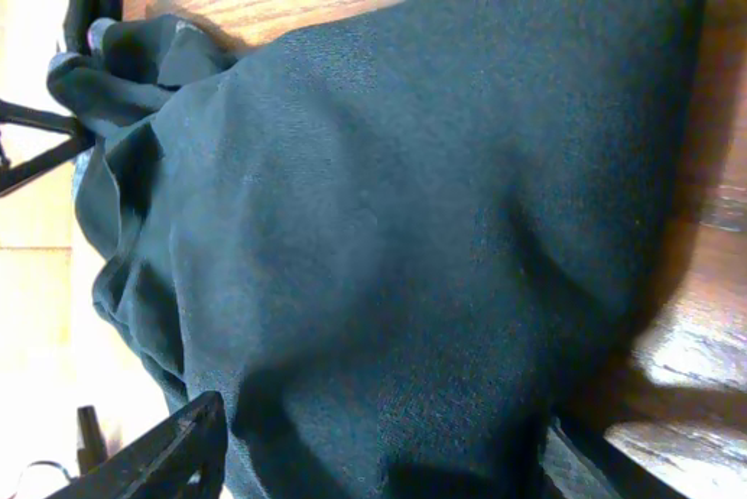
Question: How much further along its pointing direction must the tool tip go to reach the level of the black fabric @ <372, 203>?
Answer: 27 millimeters

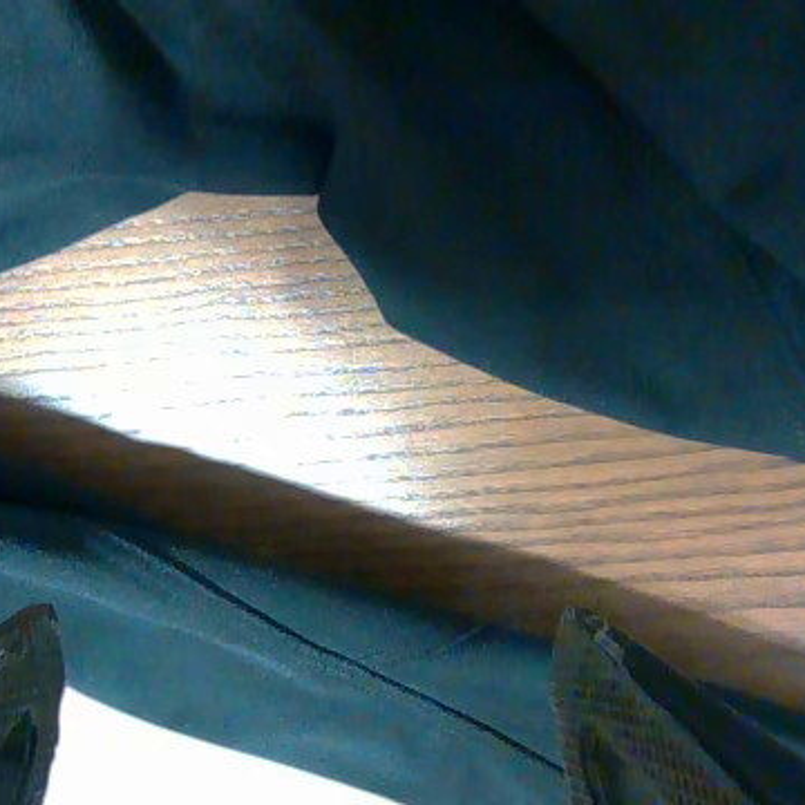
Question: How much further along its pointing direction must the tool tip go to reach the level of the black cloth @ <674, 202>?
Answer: 83 millimeters

